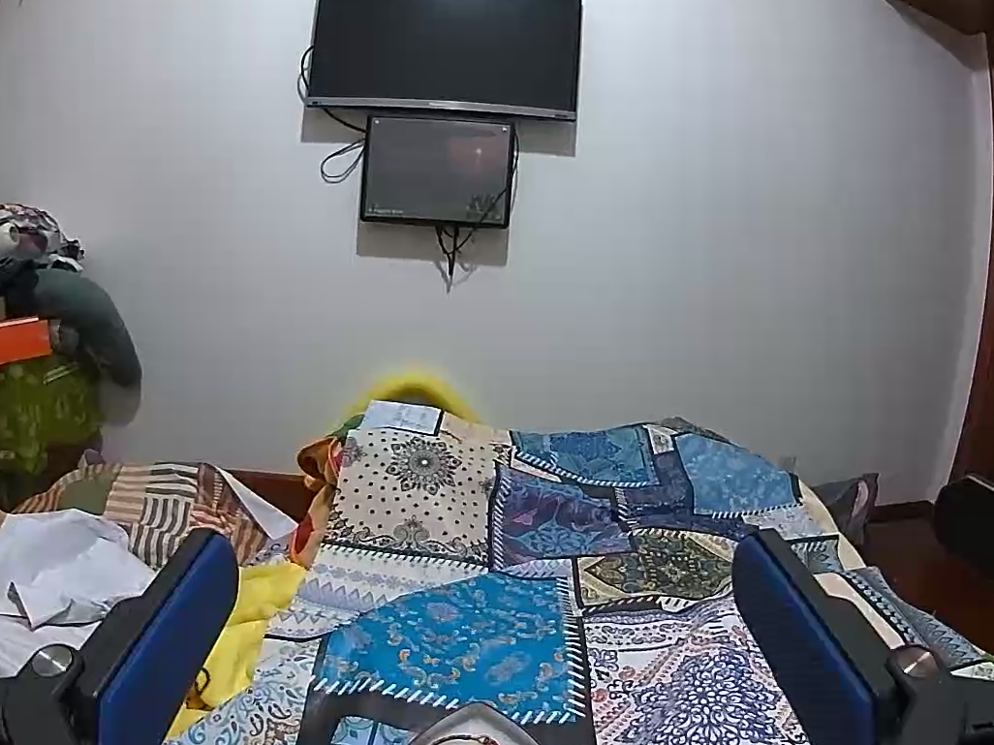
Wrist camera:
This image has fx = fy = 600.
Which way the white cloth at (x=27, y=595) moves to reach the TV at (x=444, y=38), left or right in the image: right.
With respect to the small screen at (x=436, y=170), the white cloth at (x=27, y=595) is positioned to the left in the frame.
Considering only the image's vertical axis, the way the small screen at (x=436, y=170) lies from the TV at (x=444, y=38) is down.
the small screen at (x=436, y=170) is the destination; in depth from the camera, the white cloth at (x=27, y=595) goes farther
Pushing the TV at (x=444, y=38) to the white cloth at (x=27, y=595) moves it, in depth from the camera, closer
